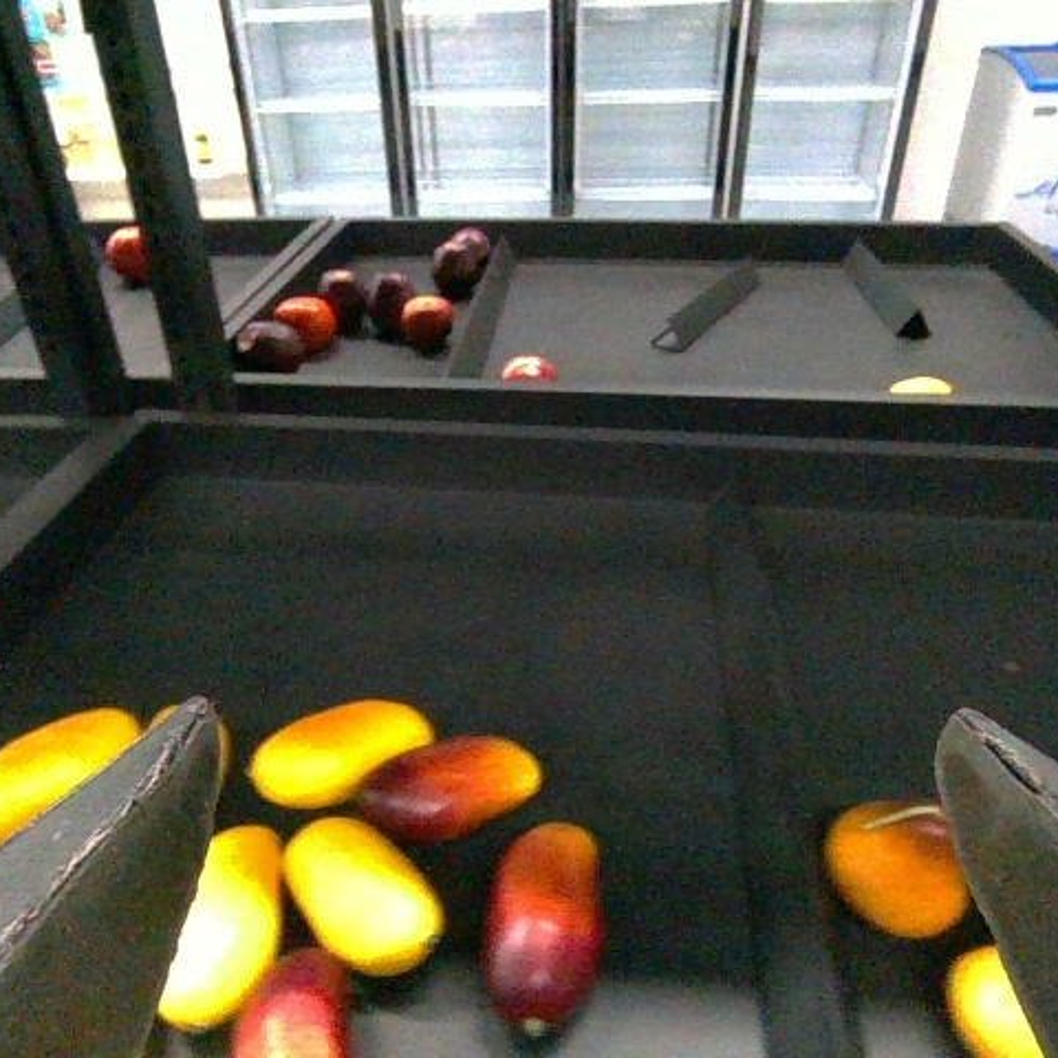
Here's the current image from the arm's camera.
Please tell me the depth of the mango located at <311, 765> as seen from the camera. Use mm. 564 mm.
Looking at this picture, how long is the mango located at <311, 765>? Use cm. 11.3 cm.
